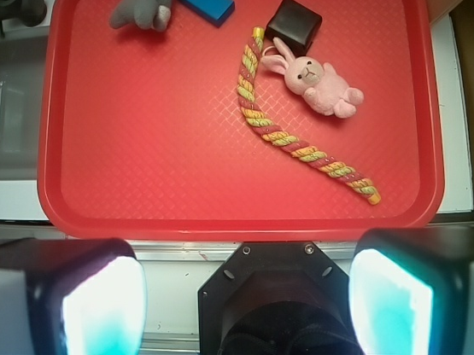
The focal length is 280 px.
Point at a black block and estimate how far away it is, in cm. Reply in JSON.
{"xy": [294, 22], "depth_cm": 28.0}
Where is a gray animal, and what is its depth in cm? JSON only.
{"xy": [144, 8], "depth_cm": 25.9}
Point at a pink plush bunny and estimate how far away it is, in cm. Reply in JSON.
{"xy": [319, 83], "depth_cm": 26.5}
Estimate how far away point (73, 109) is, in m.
0.303
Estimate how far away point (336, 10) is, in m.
0.303
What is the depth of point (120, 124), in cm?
29.9
